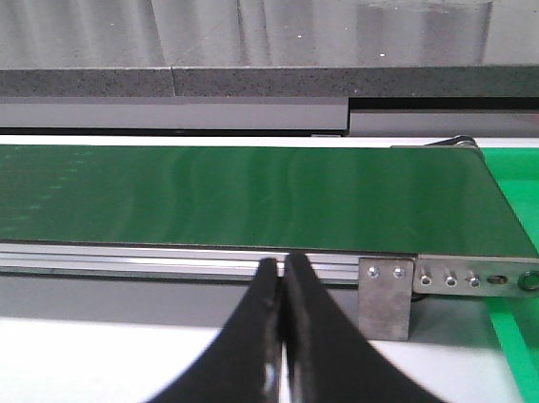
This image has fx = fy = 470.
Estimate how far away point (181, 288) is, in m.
0.371
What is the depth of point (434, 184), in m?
0.361
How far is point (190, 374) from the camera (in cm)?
6.8
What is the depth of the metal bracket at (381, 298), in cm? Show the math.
Real size ~ 3.3 cm
Opposite edges: (358, 298), (411, 300)
Size in pixels = sqrt((411 - 358)**2 + (300 - 298)**2) = 53 px
Depth = focal length * real size / size in pixels = 470 * 3.3 / 53 = 29.3 cm
